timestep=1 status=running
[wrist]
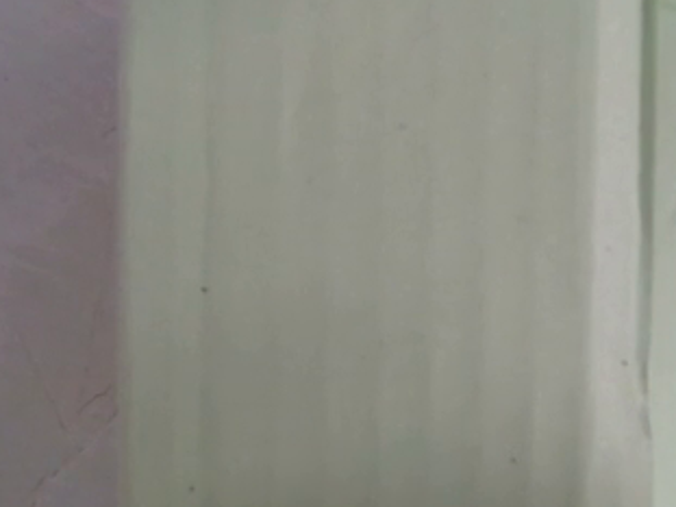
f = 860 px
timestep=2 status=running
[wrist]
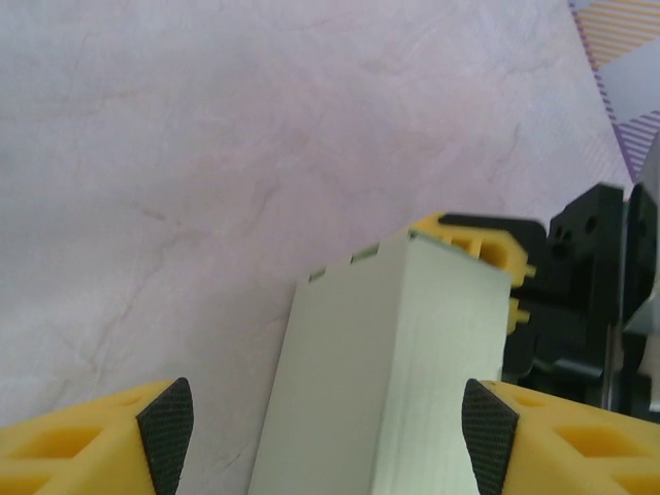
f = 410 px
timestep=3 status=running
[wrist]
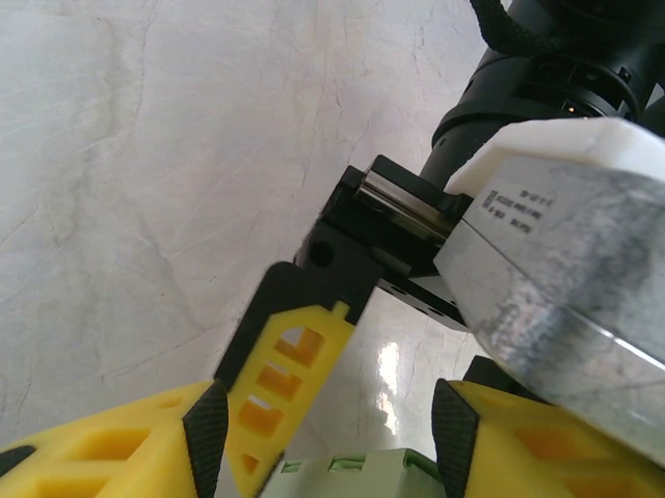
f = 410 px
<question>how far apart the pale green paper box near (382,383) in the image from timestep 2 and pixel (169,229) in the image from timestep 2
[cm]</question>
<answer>Just about 12.1 cm.</answer>
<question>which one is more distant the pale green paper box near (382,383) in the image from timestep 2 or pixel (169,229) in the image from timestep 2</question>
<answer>That's pixel (169,229) in the image from timestep 2.</answer>
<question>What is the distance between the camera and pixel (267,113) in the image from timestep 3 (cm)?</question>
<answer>Roughly 25.5 cm from the viewpoint.</answer>
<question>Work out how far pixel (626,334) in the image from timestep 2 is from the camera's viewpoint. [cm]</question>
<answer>The depth is 12.7 cm.</answer>
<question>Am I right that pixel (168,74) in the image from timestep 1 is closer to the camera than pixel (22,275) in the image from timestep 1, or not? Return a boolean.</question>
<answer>True</answer>
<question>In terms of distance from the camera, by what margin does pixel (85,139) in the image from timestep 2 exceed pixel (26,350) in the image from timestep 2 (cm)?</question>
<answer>Looks like 2.5 cm.</answer>
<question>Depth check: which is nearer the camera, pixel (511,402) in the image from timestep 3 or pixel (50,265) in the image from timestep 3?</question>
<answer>Pixel (511,402) in the image from timestep 3, it seems.</answer>
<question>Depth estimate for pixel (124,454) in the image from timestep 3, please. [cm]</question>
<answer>Close to 7.0 cm.</answer>
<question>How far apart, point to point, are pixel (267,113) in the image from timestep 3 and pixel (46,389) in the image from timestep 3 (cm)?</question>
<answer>18.6 cm</answer>
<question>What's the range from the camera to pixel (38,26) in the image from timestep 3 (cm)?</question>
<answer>I'd say 22.3 cm.</answer>
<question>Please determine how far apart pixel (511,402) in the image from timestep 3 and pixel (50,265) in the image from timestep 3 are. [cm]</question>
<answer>Around 17.7 cm, point to point.</answer>
